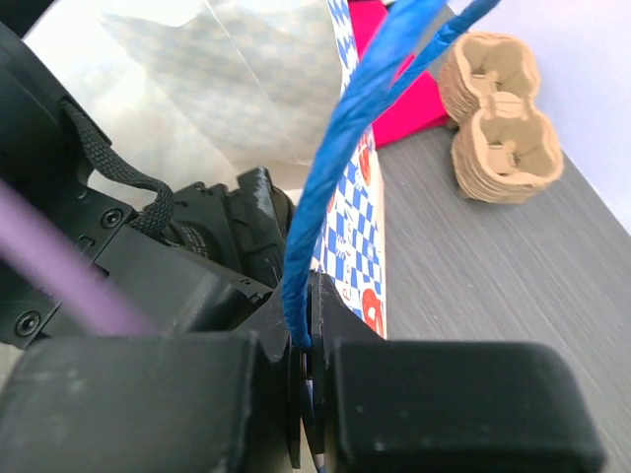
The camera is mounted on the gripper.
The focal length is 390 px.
From the viewpoint of this shot, is pixel <26, 261> under 200 mm away?
=> yes
Let me check the distance from pixel <227, 190> to pixel <26, 261>.
=> approximately 139 mm
How far does the camera sit from pixel <611, 332>?
=> approximately 492 mm
Between pixel <562, 229> and pixel <129, 370>, which is nearer the lens?
=> pixel <129, 370>
Give the depth of pixel <227, 190> relative to the camera.
=> approximately 250 mm
What distance is pixel <508, 315> from the camera at?
=> approximately 473 mm
Give an estimate of the distance between pixel <129, 370> and pixel <508, 315>.
=> approximately 514 mm
